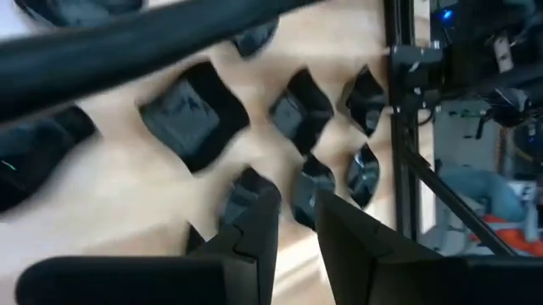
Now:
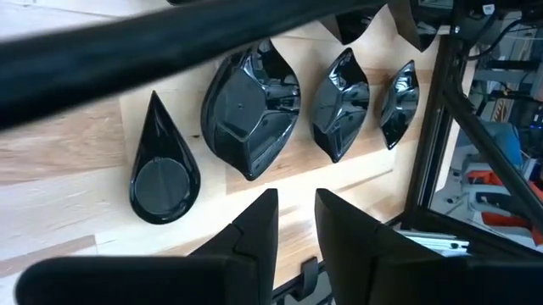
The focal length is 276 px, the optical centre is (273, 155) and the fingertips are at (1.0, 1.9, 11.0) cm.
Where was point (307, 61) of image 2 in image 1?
[283, 167]
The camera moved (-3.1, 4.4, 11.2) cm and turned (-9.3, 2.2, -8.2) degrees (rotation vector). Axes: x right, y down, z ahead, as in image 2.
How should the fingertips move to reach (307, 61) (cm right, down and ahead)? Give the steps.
Same point in image 1: (283, 167)
Lens distortion: small
Without the rotation = (283, 167) rotated by (9.3, -2.2, 8.2) degrees = (274, 123)
Shift in y = 123 − 61 = 62 px
Pixels from centre = 123 − 155 = -32 px
Depth = (focal length × move down − pixels from centre × move ahead) / shift = (276 × 4.4 − (-32) × 11.2) / 62 = (1214.4 − (-358.4)) / 62 = 1572.8 / 62 = 25.4 cm
Right of the camera = (x − centre x) × depth / focal length = (307 − 273) × 25.4 / 276 = 3.1 cm
Down from the camera = (y − centre y) × depth / focal length = (61 − 155) × 25.4 / 276 = -8.7 cm
Offset = (right, down, depth) − fingertips = (3.1, -8.7, 25.4) − (1.0, 1.9, 11.0) = (2.1, -10.6, 14.4) cm
Between the fingers? no
